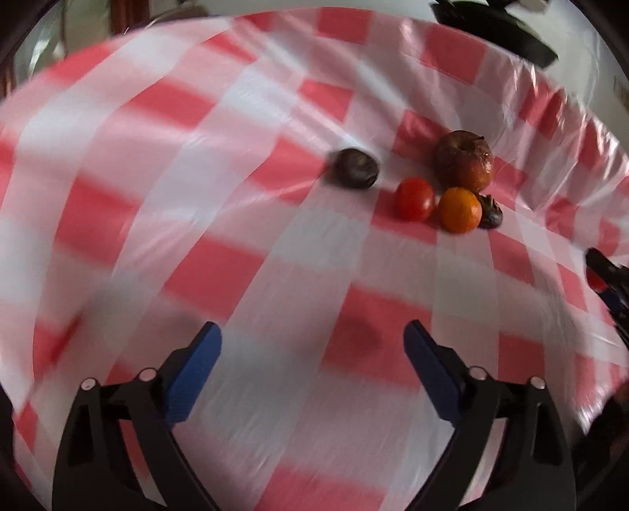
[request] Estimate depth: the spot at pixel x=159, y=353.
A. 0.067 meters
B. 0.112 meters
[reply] B.
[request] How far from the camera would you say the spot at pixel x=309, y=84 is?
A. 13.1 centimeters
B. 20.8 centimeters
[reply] B.
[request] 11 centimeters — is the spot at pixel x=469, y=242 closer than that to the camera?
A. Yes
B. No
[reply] B.
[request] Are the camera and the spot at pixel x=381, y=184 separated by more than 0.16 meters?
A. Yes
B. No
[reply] A.
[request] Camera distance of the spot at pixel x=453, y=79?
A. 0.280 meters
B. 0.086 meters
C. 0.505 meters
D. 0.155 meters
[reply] D.
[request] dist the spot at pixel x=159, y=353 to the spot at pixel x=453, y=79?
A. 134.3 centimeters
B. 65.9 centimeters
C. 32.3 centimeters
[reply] C.
